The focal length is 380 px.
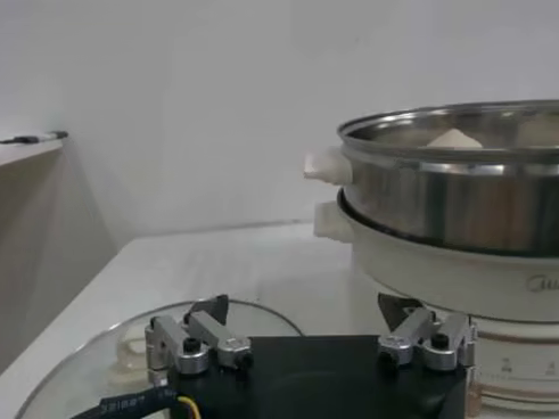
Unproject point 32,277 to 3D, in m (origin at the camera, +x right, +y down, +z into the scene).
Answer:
(-0.522, 0.143, 0.789)

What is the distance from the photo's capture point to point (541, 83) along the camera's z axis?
646 millimetres

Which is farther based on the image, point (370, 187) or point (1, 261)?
point (1, 261)

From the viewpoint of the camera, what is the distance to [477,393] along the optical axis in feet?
0.953

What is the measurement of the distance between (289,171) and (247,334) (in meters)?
0.360

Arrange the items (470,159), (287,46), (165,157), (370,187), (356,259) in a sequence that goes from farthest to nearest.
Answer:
(165,157) → (287,46) → (356,259) → (370,187) → (470,159)

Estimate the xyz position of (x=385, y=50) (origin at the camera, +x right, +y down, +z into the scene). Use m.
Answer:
(0.181, -0.271, 0.636)

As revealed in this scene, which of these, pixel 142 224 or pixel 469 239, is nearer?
pixel 469 239

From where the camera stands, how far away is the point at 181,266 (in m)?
0.615

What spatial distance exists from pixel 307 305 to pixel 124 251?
394 mm

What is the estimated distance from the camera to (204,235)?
2.395 ft

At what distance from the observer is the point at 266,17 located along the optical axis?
62.2 centimetres

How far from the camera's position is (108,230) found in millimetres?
755

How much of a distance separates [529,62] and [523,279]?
55.2cm

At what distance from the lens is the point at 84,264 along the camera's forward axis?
77.9cm

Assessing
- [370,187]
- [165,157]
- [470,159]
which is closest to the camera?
[470,159]

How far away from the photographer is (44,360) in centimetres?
43.0

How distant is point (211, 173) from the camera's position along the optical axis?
0.715 meters

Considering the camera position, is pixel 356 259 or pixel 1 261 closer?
pixel 356 259

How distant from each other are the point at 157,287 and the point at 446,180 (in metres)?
0.446

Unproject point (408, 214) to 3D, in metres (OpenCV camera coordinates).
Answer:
(0.098, 0.004, 0.284)

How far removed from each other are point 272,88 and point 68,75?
0.360 meters

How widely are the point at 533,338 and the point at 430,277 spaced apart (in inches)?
3.23
